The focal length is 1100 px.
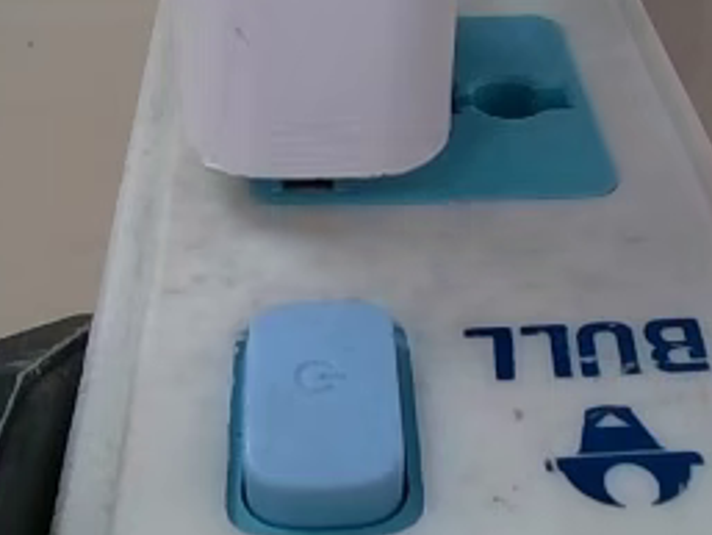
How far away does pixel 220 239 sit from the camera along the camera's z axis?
0.287 ft

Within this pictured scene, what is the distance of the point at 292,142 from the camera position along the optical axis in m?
0.083

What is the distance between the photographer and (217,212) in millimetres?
90

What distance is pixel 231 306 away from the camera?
0.082 m

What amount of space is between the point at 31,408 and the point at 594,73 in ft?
0.197

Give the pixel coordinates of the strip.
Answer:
(416, 417)

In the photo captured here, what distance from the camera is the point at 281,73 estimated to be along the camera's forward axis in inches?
3.15

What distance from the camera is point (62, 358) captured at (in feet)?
0.285

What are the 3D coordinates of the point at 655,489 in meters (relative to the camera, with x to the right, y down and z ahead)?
(0.019, 0.014, 0.069)

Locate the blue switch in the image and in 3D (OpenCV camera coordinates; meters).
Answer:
(319, 408), at (-0.002, 0.009, 0.070)

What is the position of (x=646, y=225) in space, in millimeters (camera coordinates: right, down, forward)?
(23, -3, 86)

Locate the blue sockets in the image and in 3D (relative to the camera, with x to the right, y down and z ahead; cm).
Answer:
(511, 112), at (1.5, -1.5, 10.6)

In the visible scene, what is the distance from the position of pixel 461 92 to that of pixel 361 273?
2.7cm

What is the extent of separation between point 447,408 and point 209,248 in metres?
0.024

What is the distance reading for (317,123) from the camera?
83 mm

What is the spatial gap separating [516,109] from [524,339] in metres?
0.035

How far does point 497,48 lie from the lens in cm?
10.9
